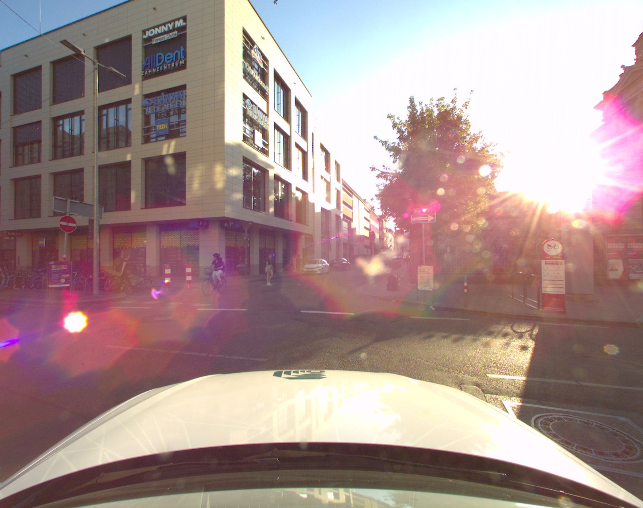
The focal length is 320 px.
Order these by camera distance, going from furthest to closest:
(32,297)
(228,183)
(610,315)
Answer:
1. (228,183)
2. (32,297)
3. (610,315)

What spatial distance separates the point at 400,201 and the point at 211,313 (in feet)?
41.1

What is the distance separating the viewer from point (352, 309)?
9.62m

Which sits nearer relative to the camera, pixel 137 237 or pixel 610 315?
pixel 610 315

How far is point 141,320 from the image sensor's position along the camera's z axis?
7299mm

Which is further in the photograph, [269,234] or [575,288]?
[269,234]

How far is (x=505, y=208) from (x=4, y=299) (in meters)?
67.3

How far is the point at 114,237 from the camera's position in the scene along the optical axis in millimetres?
23178

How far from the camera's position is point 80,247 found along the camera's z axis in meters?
24.3

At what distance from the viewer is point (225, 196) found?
60.6ft

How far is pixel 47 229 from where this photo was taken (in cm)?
2402

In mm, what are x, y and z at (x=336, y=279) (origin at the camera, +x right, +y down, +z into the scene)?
(1022, 1780, 23342)

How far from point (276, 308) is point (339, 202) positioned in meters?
46.5

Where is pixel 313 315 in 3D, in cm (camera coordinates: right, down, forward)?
(-25, 158, 834)

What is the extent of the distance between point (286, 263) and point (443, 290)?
19950 millimetres

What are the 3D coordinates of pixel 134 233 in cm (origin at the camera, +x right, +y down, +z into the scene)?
(-1392, -148, 2248)

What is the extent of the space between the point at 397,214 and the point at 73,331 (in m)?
19.6

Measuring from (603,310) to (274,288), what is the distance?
39.5 ft

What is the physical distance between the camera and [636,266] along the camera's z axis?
14819 millimetres

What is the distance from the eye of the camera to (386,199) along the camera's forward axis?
19.1m

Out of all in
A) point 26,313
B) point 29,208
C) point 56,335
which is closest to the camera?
point 56,335

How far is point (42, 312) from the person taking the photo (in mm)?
8214

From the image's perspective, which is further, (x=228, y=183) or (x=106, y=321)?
(x=228, y=183)
